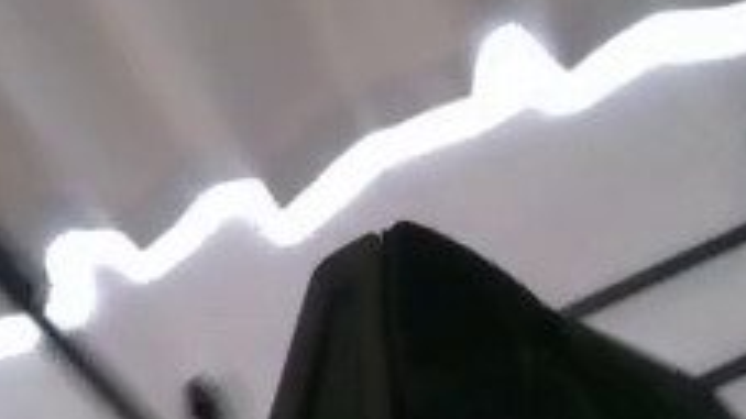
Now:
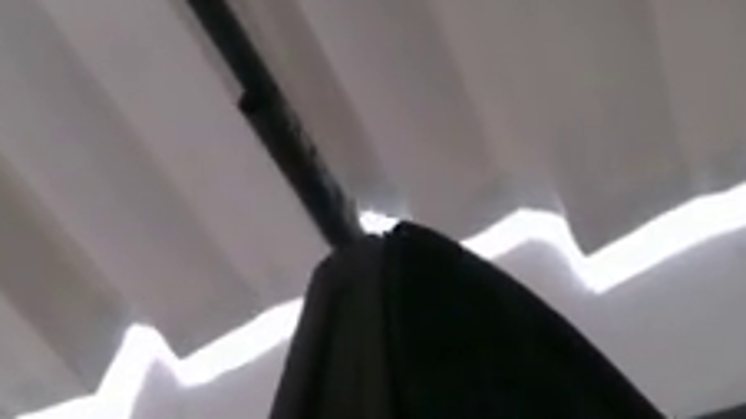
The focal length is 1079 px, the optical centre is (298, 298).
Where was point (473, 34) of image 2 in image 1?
[117, 9]
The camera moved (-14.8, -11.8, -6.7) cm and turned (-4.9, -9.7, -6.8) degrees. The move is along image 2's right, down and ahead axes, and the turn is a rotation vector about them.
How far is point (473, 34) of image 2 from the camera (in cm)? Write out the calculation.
Same point in image 1: (117, 9)
Lens distortion: small
Corrected for the turn = (117, 9) rotated by (4.9, 9.7, 6.8) degrees = (340, -98)
Disparity in x = 340 − 473 = -133 px
Pixels from centre = 340 − 298 = 42 px
Depth = (focal length × move right − pixels from centre × move ahead) ÷ disparity = (1079 × (-14.8) − 42 × (-6.7)) ÷ (-133) = (-15969.2 − (-281.4)) ÷ (-133) = -15687.8 ÷ (-133) = 118.0 cm
